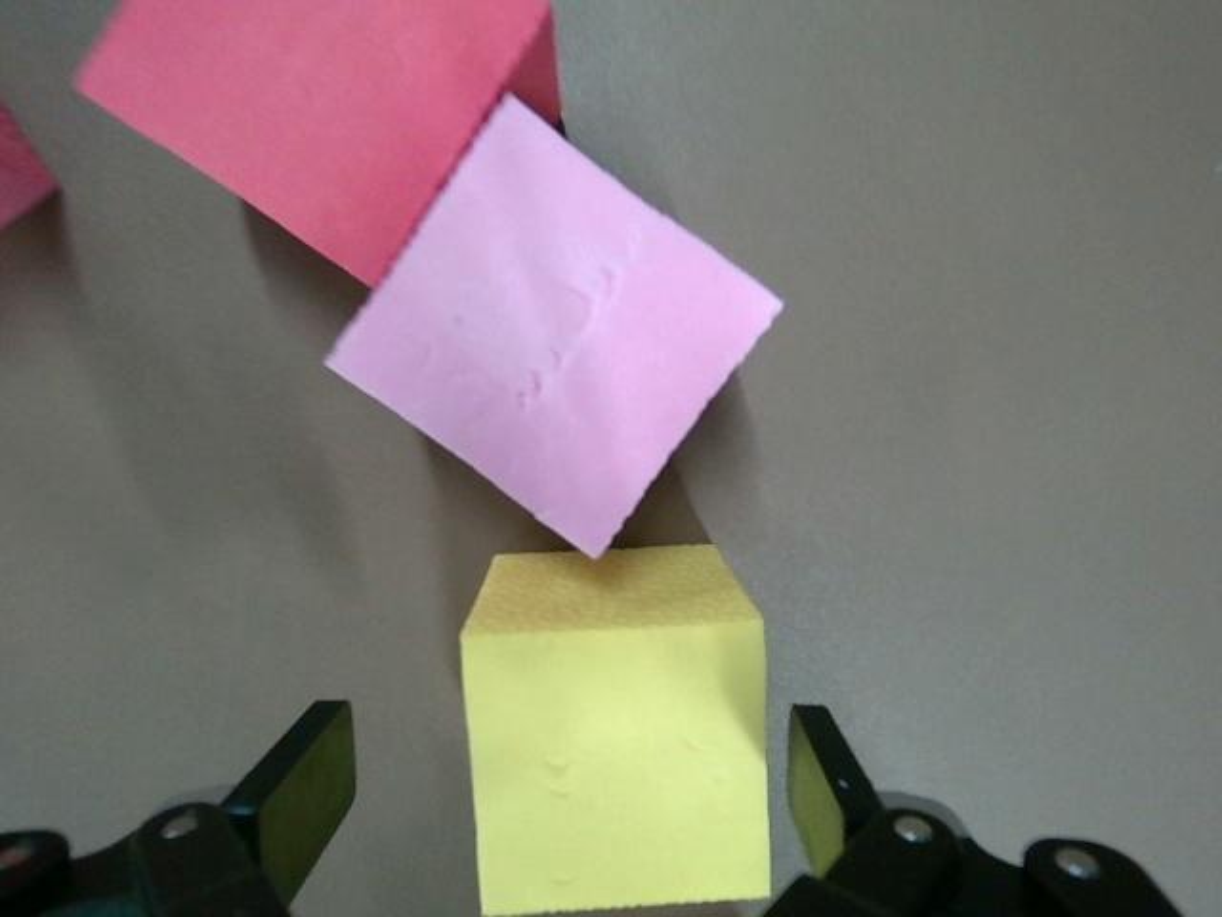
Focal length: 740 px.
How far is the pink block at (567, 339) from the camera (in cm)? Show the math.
Physical span ≈ 6.1 cm
Edge pixels: (418, 230), (688, 427)
Span in pixels = √((688 − 418)² + (427 − 230)²) = 334 px
Depth = focal length × physical span ÷ span in pixels = 740 × 6.1 ÷ 334 = 13.5 cm
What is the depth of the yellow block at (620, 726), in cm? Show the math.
Physical span ≈ 5.8 cm
Edge pixels: (471, 737), (764, 717)
Span in pixels = √((764 − 471)² + (737 − 717)²) = 294 px
Depth = focal length × physical span ÷ span in pixels = 740 × 5.8 ÷ 294 = 14.6 cm
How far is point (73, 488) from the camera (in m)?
0.196
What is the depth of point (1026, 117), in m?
0.193
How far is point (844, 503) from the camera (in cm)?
20.5
